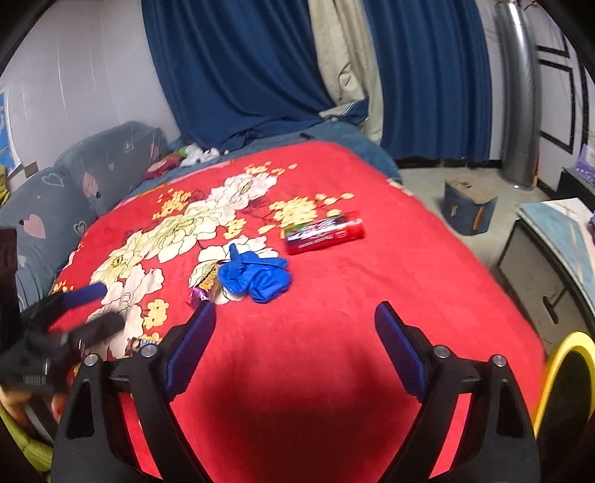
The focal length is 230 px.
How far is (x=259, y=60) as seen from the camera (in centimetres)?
117.6

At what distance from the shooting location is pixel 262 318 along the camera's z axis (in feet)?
0.66

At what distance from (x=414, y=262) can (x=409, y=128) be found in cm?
172.3

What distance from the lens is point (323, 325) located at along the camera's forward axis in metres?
0.19

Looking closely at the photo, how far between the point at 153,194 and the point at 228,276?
0.49 metres

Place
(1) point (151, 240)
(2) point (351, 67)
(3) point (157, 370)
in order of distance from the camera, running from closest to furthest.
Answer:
(3) point (157, 370), (1) point (151, 240), (2) point (351, 67)

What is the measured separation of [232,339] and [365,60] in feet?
5.39

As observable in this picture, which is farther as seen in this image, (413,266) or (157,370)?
(413,266)

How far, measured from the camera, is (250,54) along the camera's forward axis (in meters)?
1.14

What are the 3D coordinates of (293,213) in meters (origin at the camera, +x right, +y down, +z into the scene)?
(-0.002, -0.044, 0.325)

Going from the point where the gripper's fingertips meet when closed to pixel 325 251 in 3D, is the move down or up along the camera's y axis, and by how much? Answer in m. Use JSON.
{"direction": "up", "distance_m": 0.028}

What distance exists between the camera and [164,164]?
1237mm

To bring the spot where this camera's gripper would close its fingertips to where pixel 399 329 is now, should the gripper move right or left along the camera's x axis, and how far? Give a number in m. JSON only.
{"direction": "right", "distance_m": 0.044}

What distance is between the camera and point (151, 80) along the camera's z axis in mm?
1155

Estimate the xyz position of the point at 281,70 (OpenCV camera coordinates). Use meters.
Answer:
(-0.100, -1.211, 1.244)

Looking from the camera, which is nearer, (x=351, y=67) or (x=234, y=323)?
(x=234, y=323)

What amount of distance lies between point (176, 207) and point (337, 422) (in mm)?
467

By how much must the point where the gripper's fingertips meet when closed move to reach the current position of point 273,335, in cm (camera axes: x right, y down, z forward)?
(-2.0, 4.2, 5.6)

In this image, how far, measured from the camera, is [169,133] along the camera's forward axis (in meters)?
1.50

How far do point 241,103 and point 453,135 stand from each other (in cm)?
169.6

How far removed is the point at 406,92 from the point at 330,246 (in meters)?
1.70

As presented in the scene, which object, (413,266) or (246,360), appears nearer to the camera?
(246,360)

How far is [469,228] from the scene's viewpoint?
0.96m

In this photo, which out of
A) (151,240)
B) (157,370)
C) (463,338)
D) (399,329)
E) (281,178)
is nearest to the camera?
(157,370)

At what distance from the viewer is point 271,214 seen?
1.128 feet

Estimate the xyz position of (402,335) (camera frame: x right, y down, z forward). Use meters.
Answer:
(0.044, 0.038, 0.082)

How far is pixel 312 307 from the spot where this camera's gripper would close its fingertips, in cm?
7.9
